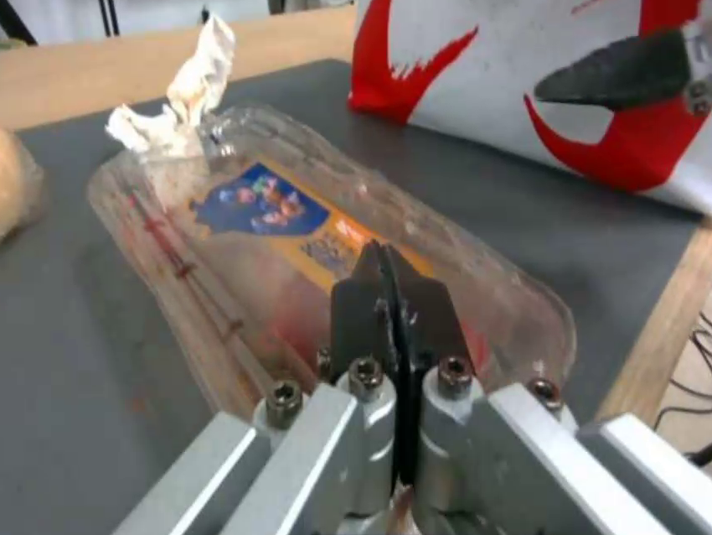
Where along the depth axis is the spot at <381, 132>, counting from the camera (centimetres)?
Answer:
about 35.0 cm
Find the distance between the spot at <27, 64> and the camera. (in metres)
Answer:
about 0.436 m
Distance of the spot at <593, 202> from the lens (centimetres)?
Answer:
about 28.3 cm
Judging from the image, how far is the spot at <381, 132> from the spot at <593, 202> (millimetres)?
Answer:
about 165 mm
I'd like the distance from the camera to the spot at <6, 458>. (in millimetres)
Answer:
about 131 mm
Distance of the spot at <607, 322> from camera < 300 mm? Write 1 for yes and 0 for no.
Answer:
1
